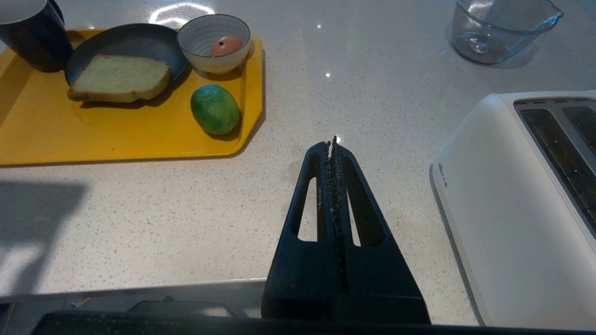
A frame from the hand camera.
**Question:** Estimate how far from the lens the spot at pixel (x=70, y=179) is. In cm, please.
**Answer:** The camera is 39.7cm from the spot at pixel (x=70, y=179).

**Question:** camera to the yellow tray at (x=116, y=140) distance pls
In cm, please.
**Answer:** I'd estimate 43.2cm.

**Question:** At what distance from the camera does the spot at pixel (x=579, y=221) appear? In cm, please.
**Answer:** That's 21.4cm.

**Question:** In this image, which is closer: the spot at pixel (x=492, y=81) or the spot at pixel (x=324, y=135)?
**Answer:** The spot at pixel (x=324, y=135), I think.

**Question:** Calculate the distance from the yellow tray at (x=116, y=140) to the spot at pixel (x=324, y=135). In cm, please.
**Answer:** My estimate is 30.6cm.

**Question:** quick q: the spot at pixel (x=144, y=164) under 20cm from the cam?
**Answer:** No.

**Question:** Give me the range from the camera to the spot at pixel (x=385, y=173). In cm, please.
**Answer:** Maybe 41.7cm.

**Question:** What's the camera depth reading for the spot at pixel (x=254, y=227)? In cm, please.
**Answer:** Roughly 37.0cm from the viewpoint.

